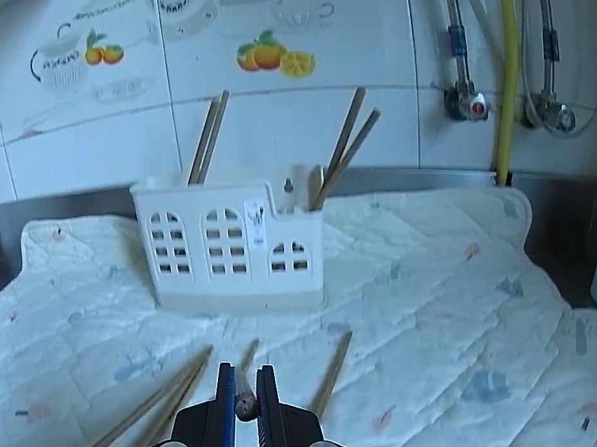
The white utensil holder at pixel [236, 242] is roughly 18.7 centimetres across.
The actual distance between the white utensil holder at pixel [236, 242] and the white quilted cloth at pixel [473, 375] is close to 25.4 centimetres.
Along the camera's viewing axis, the white quilted cloth at pixel [473, 375] is 28.2 centimetres out.
In camera coordinates, the yellow hose at pixel [505, 113] has a depth of 39.8 centimetres.
